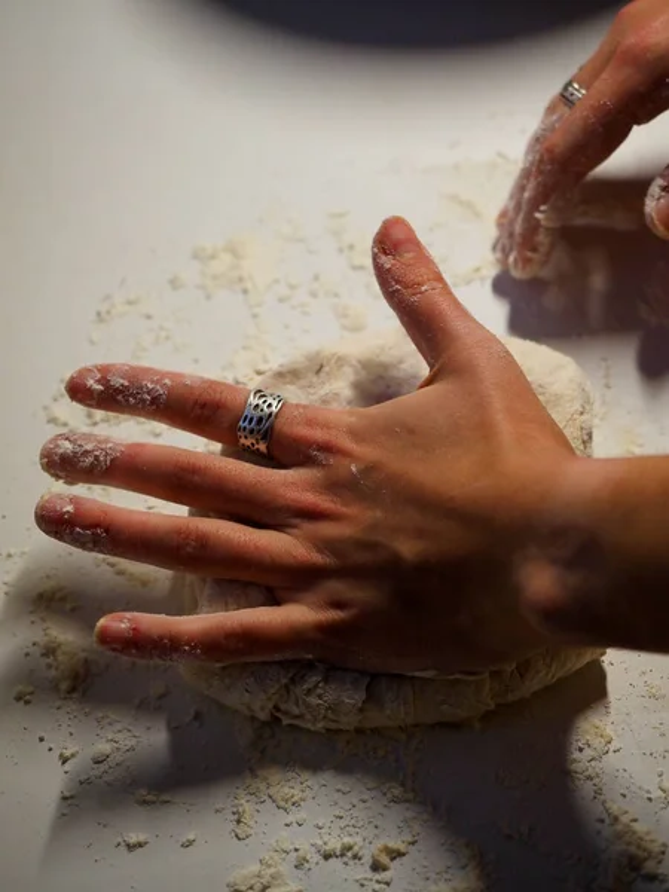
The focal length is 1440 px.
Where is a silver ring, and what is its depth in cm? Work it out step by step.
Pixel: (257, 421)
Endpoints: (249, 451), (266, 393)
Apparent size = sqrt((266 - 249)**2 + (451 - 393)**2) = 60 px
Real size ~ 2.0 cm
Depth = focal length * real size / apparent size = 1440 * 2.0 / 60 = 48.0 cm
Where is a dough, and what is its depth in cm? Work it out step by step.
Pixel: (367, 690)
Endpoints: (326, 729), (510, 339)
Apparent size = sqrt((510 - 326)**2 + (729 - 339)**2) = 431 px
Real size ~ 13.8 cm
Depth = focal length * real size / apparent size = 1440 * 13.8 / 431 = 46.1 cm
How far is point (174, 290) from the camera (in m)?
0.57
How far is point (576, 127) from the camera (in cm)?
52.1
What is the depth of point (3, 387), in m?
0.55
